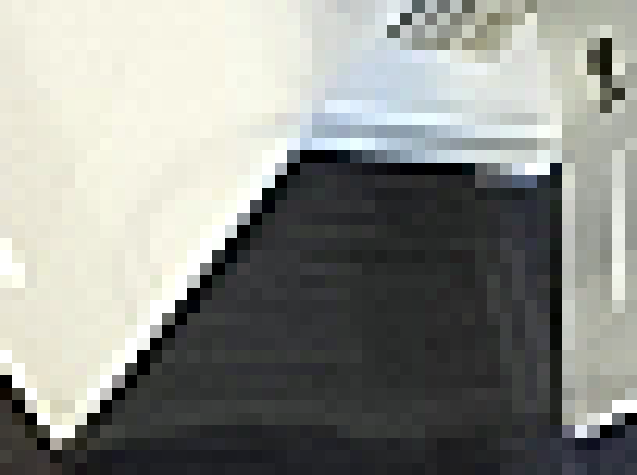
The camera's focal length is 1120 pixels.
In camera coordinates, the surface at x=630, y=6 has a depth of 118.8cm.
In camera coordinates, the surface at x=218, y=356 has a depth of 113.0cm.
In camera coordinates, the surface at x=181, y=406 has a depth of 109.1cm.
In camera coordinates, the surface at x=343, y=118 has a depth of 122.7cm.
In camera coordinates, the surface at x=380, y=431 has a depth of 116.3cm.
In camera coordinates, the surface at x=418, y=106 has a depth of 124.0cm.
